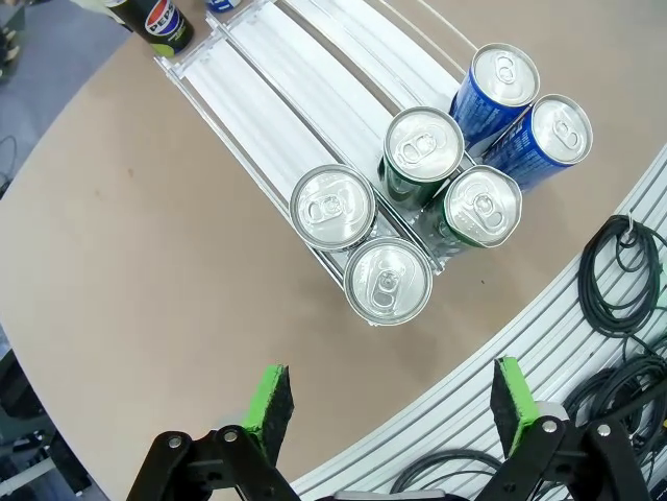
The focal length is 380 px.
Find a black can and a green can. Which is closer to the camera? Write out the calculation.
Black can: pixel (158, 21), depth ~ 33.2 cm
Green can: pixel (424, 146), depth ~ 22.9 cm
Comparison: 22.9 < 33.2
Closer to the camera: green can
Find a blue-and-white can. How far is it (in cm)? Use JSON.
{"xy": [501, 82], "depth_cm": 22.1}
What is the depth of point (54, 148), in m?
0.427
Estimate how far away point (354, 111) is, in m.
0.368
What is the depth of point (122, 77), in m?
0.413
